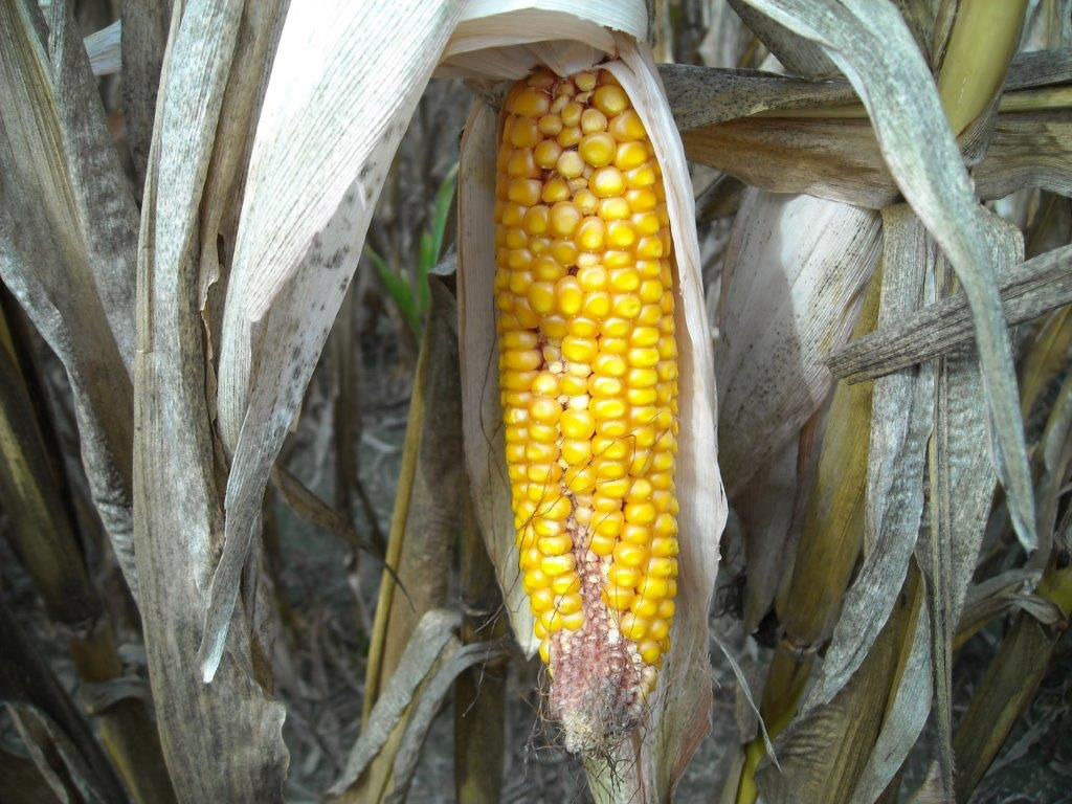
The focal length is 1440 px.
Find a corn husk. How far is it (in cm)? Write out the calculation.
Position in the image: (695, 419)
Edge pixels: (523, 49), (663, 795)
Apparent span = √((663 - 523)² + (795 - 49)²) = 759 px
Real span ≈ 23.2 cm
Distance = focal length × real span / apparent span = 1440 × 23.2 / 759 = 44.0 cm
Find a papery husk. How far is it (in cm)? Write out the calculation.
Position in the image: (785, 316)
Edge pixels: (735, 492), (817, 198)
Apparent span = √((817 - 735)² + (492 - 198)²) = 305 px
Real span ≈ 9.7 cm
Distance = focal length × real span / apparent span = 1440 × 9.7 / 305 = 45.8 cm
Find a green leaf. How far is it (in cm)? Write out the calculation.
Position in the image: (397, 291)
Edge pixels: (370, 246), (419, 335)
Apparent span = √((419 - 370)² + (335 - 246)²) = 102 px
Real span ≈ 5.2 cm
Distance = focal length × real span / apparent span = 1440 × 5.2 / 102 = 73.4 cm
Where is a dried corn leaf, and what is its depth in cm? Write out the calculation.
Position in the image: (957, 494)
Edge pixels: (936, 782), (991, 216)
Apparent span = √((991 - 936)² + (782 - 216)²) = 569 px
Real span ≈ 17.0 cm
Distance = focal length × real span / apparent span = 1440 × 17.0 / 569 = 43.0 cm
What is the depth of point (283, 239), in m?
0.366
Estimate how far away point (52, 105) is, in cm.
42.0
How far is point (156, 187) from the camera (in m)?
0.392
